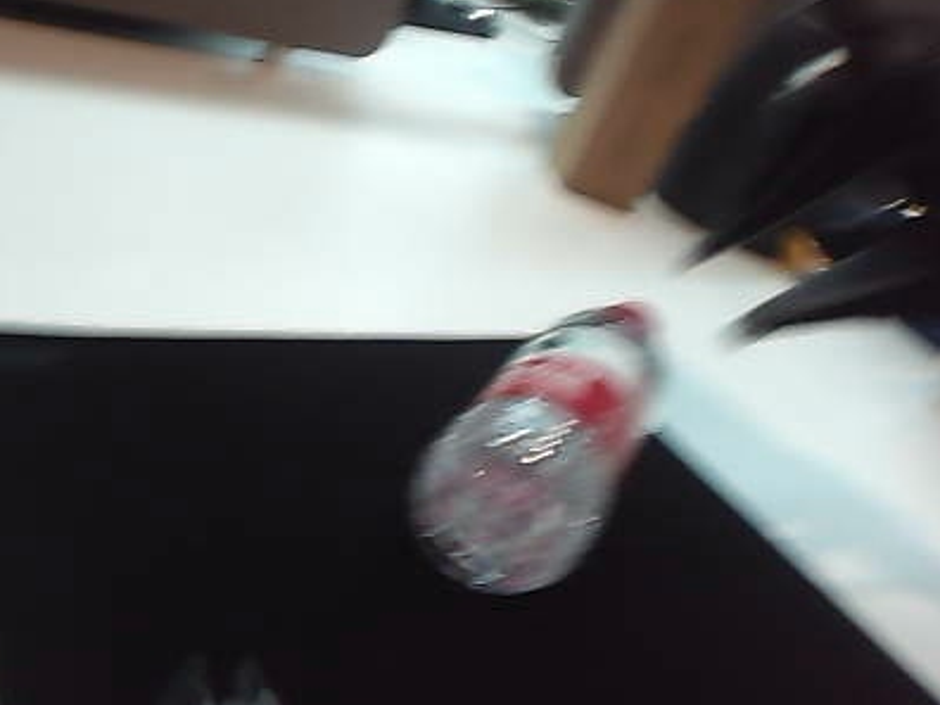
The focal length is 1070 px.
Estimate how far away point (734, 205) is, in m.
0.444
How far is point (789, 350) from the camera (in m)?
0.723
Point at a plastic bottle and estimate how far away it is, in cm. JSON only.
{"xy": [509, 494], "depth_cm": 36.9}
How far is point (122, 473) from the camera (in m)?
0.375
